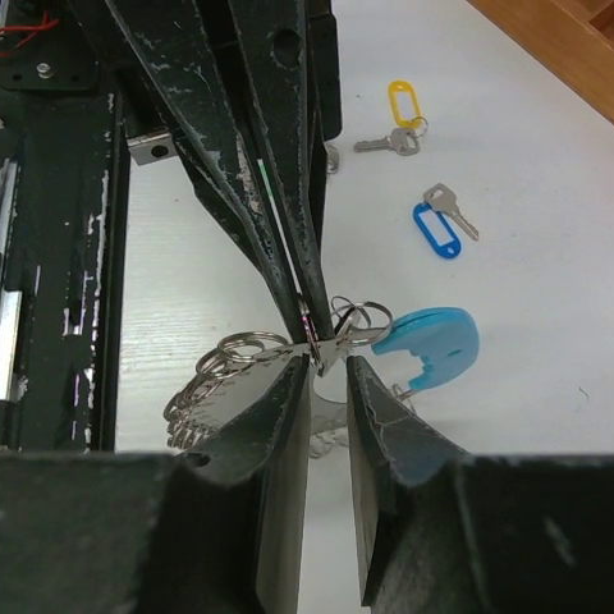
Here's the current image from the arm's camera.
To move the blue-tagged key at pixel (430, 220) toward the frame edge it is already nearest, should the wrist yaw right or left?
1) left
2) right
1) left
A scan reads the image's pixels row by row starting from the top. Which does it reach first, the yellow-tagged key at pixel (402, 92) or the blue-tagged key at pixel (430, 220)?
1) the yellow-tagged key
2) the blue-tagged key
1) the yellow-tagged key
